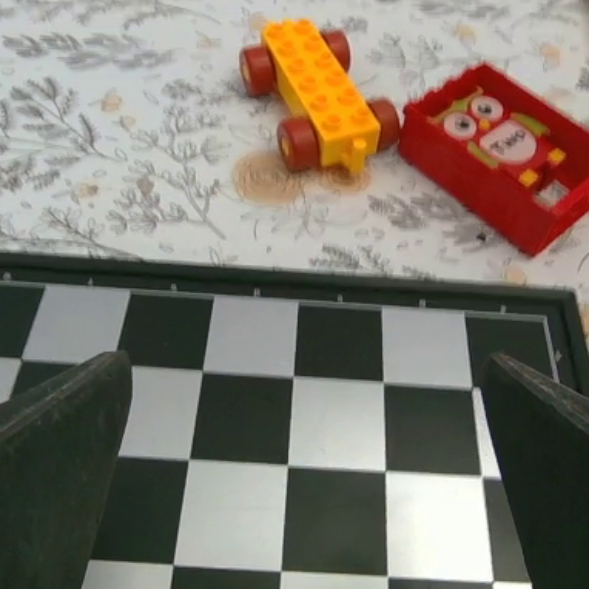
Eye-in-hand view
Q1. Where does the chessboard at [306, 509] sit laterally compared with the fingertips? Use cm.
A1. 0.1 to the left

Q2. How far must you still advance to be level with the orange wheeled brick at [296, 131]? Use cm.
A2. 17.9

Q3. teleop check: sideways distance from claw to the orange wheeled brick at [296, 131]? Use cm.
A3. 0.7 to the left

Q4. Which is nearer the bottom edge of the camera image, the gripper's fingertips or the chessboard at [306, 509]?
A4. the chessboard at [306, 509]

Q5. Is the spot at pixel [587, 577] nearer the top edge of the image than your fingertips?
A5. no

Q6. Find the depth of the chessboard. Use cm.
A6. 21.0

